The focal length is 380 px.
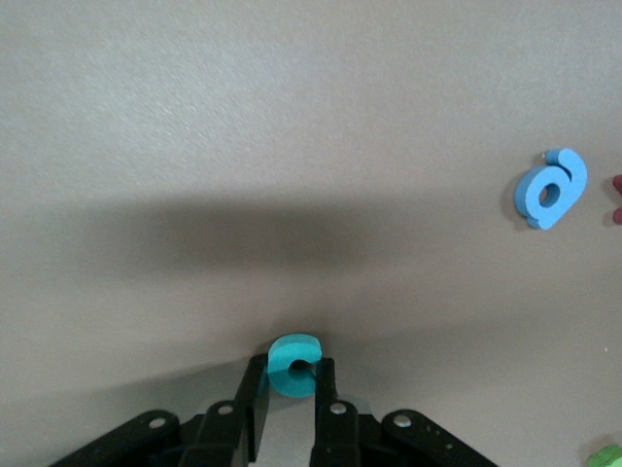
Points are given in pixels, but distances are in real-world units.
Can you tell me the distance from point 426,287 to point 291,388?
7.3cm

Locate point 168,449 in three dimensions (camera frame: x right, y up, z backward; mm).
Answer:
(-41, -60, -106)

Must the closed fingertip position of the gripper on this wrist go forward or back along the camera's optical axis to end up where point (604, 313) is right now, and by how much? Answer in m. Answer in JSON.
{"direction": "forward", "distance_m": 0.029}

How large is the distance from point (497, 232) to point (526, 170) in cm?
3.0

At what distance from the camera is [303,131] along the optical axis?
0.475 ft

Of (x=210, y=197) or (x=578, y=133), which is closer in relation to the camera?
(x=210, y=197)

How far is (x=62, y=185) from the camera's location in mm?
131

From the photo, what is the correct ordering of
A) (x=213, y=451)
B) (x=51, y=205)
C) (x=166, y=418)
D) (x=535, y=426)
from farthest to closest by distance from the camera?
(x=535, y=426) → (x=51, y=205) → (x=166, y=418) → (x=213, y=451)

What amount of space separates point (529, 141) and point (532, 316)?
84 mm

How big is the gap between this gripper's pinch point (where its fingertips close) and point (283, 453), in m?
0.036

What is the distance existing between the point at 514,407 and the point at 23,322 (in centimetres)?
22.4

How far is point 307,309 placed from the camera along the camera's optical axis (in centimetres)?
15.9

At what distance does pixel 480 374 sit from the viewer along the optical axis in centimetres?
18.4

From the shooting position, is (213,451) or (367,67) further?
(367,67)

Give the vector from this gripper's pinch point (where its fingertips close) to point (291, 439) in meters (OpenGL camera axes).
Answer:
(0.000, -0.028, -0.004)

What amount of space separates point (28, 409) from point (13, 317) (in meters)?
0.037

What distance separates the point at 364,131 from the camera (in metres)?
0.150

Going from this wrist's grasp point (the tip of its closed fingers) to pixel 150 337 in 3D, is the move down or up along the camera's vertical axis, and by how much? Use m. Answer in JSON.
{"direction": "up", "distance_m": 0.023}

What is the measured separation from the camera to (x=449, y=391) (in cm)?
18.2

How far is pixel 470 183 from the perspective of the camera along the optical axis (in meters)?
0.163

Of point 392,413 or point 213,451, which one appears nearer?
point 213,451

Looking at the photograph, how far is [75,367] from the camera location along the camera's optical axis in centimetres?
14.4

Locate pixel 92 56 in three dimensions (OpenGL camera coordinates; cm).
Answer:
(-7.5, 6.1, -12.6)

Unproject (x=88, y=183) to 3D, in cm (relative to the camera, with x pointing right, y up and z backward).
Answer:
(-8.0, 1.9, -13.3)

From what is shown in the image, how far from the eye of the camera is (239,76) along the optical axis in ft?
0.447

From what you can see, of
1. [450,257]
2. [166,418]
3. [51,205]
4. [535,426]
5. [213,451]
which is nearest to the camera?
[213,451]

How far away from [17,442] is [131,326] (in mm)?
62
